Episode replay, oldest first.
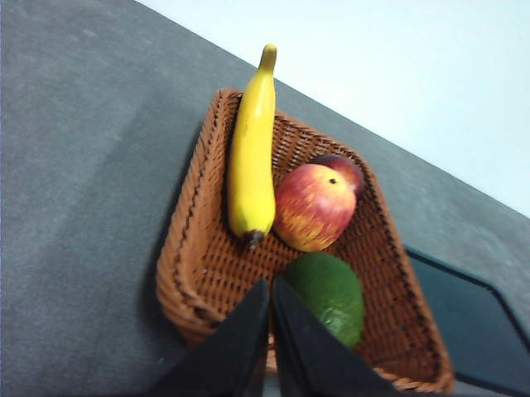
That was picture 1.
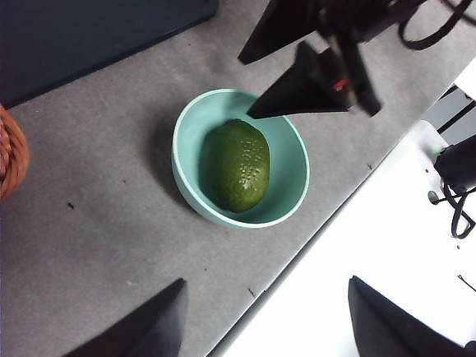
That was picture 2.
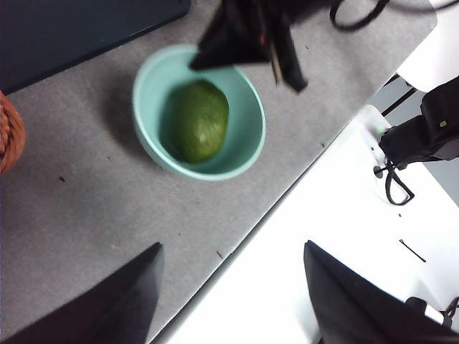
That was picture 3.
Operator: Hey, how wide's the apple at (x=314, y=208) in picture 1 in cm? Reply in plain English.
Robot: Roughly 7.6 centimetres.
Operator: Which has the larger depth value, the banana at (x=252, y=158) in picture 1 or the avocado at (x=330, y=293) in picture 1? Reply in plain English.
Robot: The banana is farther.
